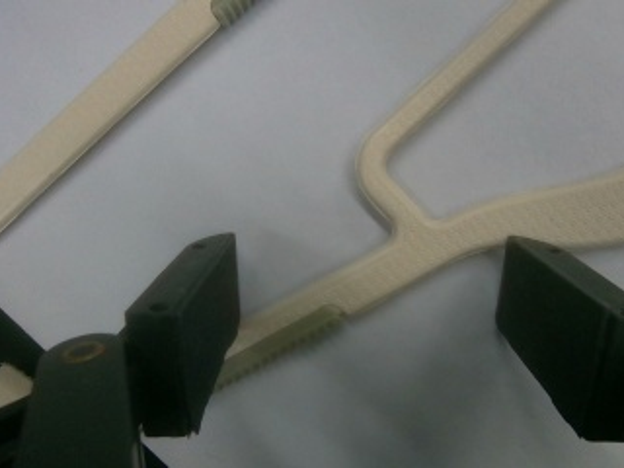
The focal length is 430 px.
What's the camera's distance to point (94, 429) (cm)? Answer in a sentence.
Answer: Point (94, 429) is at a depth of 4.8 centimetres.
If I'm looking through this camera, how far away is point (492, 346) (cm)? Answer in a sentence.
Answer: From the viewpoint of this photo, point (492, 346) is 10.1 centimetres away.
Say how far point (572, 158) is from point (141, 211). In cm, please. Answer in a sentence.
Answer: Point (141, 211) lies at a distance from point (572, 158) of about 11.1 centimetres.
Would point (346, 258) be more than 20 centimetres from the camera in this shot?
Answer: no
what is distance between point (468, 96) and point (492, 346)
In cm, please. Answer in a sentence.
Answer: A string stretched from point (468, 96) to point (492, 346) would measure 6.2 centimetres.
depth of point (141, 211)
In cm, please. Answer in a sentence.
Answer: Point (141, 211) lies at roughly 11.3 centimetres from the camera.
Kindly provide the distance between point (346, 258) and point (94, 429). In cm, please. Answer in a sentence.
Answer: The distance from point (346, 258) to point (94, 429) is 7.0 centimetres.
What is the distance between the camera and point (468, 96) (cm)? Answer in a sentence.
Answer: The estimated depth of point (468, 96) from the camera is 10.5 centimetres.
